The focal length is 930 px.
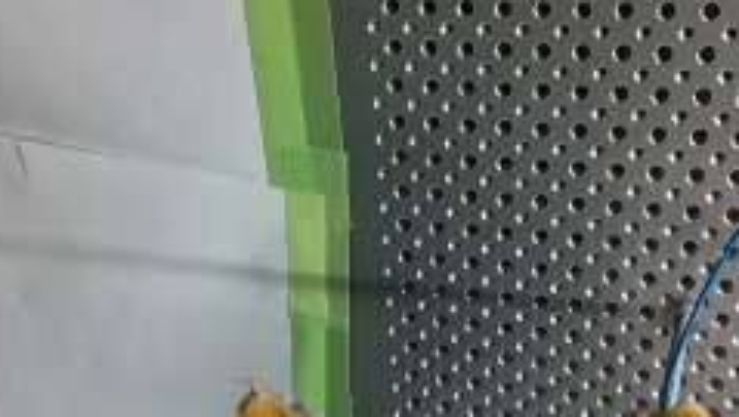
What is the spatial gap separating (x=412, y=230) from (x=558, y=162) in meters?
0.10

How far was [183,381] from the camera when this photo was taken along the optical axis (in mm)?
653

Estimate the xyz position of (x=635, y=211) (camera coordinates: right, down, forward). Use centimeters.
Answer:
(14.0, 0.1, 48.1)

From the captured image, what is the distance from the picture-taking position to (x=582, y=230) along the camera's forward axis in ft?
1.62

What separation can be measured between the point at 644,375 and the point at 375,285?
0.17 m

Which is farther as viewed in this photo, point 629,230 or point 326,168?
point 326,168

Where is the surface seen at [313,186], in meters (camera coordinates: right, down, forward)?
(-0.032, -0.012, 0.550)

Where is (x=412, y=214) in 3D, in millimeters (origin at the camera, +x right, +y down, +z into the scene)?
(25, 3, 531)

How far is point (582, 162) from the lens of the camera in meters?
0.48

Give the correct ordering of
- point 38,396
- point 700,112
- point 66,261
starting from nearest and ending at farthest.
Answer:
point 700,112 < point 66,261 < point 38,396

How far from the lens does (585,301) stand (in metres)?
0.51

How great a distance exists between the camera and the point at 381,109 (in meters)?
0.52

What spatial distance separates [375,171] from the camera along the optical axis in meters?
0.53

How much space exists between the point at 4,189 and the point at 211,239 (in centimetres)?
15.6

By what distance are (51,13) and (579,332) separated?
36.0cm

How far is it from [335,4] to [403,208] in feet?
0.38

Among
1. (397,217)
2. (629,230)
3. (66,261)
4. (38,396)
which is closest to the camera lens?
(629,230)

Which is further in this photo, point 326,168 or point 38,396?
point 38,396

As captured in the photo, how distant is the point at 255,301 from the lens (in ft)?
1.96

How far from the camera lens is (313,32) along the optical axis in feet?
1.70

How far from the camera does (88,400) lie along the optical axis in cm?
70.6

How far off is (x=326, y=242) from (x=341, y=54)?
11.3 centimetres

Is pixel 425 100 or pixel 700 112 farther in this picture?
pixel 425 100
